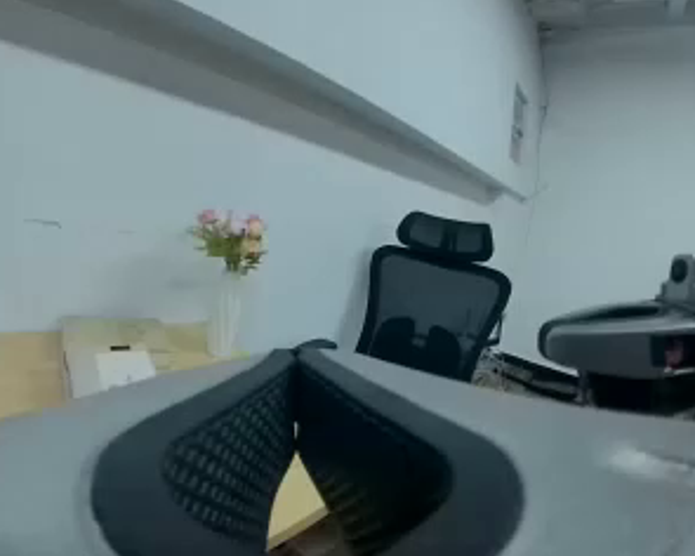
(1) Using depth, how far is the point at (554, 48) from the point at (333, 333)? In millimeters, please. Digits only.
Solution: 3495
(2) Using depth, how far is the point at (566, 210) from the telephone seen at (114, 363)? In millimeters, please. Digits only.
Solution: 3546
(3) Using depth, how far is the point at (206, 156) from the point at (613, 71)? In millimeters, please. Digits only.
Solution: 3672
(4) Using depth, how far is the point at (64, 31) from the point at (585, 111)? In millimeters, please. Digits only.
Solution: 3795
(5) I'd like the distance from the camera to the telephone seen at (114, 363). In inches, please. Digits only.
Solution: 22.4
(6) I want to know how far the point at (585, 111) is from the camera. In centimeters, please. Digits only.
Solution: 279.1
